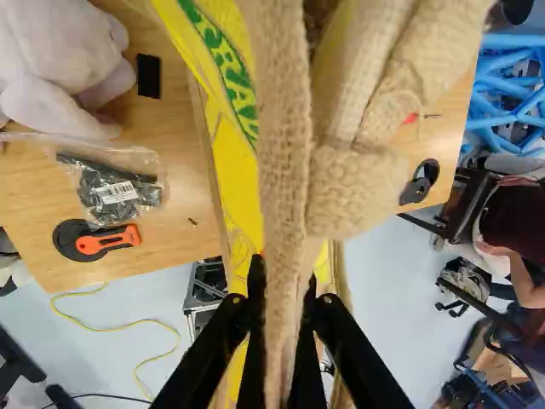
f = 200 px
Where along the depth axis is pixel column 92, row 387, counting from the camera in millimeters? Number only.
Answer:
1320
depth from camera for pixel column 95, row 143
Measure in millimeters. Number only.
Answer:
318
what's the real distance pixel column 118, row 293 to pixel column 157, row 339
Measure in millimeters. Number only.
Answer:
432
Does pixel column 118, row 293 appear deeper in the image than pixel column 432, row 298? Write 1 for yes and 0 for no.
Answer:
0
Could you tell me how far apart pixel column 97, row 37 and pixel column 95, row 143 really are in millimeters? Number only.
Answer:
168
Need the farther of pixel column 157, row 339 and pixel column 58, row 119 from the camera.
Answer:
pixel column 157, row 339
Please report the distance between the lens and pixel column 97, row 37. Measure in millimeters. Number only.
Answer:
206
